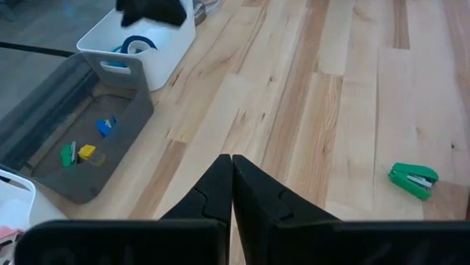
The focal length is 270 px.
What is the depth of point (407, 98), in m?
0.350
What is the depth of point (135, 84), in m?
0.419
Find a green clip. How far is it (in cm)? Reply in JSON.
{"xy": [414, 177], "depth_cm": 26.9}
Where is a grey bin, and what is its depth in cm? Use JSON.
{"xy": [86, 94], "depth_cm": 44.9}
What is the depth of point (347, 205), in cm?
27.6
